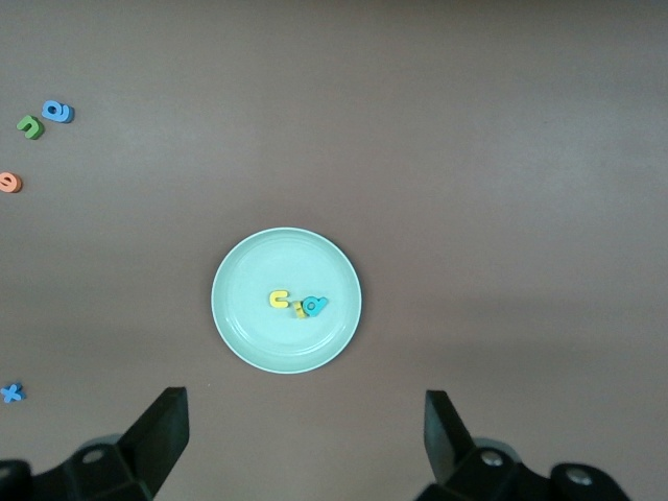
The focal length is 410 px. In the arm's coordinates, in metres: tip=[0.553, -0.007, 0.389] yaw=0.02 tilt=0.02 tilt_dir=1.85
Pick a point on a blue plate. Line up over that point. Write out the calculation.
Blue plate: pixel (293, 260)
Spot straight below the gripper: (327, 268)
Offset right in the image ≈ -0.045 m
Offset up in the image ≈ 0.012 m
Image right, in the arm's axes = (cos(yaw), sin(yaw)) = (cos(0.02), sin(0.02)) = (1.000, 0.020)
Image up, in the arm's axes = (-sin(yaw), cos(yaw)) = (-0.020, 1.000)
Move = offset right * image right + offset up * image up = -0.045 * (1.000, 0.020) + 0.012 * (-0.020, 1.000) = (-0.045, 0.011) m
New position = tip + move = (0.553, -0.007) + (-0.045, 0.011) = (0.508, 0.004) m
Length of the move = sqrt((-0.045)^2 + 0.011^2) = 0.046 m
Already lined up (within 0.02 m)? 0.046 >= 0.02, so no
